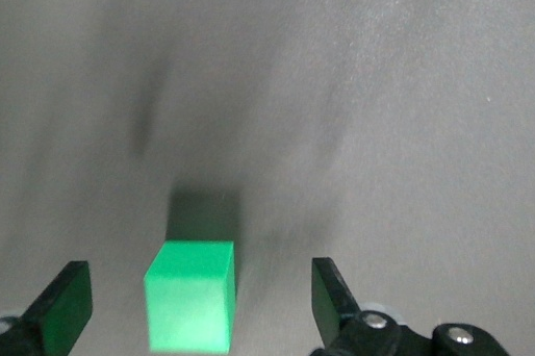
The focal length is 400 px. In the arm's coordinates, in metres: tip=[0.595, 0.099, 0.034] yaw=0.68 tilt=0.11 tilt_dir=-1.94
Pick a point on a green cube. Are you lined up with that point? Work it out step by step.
Green cube: pixel (190, 310)
Going straight down, the gripper lands at: (204, 281)
Gap right in the image ~ -0.006 m
Gap up in the image ~ -0.013 m
Image right, in the arm's axes = (cos(yaw), sin(yaw)) = (cos(0.68), sin(0.68)) = (0.778, 0.629)
Image up, in the arm's axes = (-sin(yaw), cos(yaw)) = (-0.629, 0.778)
Move = gap right * image right + gap up * image up = -0.006 * (0.778, 0.629) + (-0.013) * (-0.629, 0.778) = (0.004, -0.014) m
New position = tip + move = (0.595, 0.099) + (0.004, -0.014) = (0.599, 0.085) m
Distance to move = sqrt(0.004**2 + (-0.014)**2) = 0.015 m
Lined up (within 0.02 m)? 0.015 < 0.02, so yes
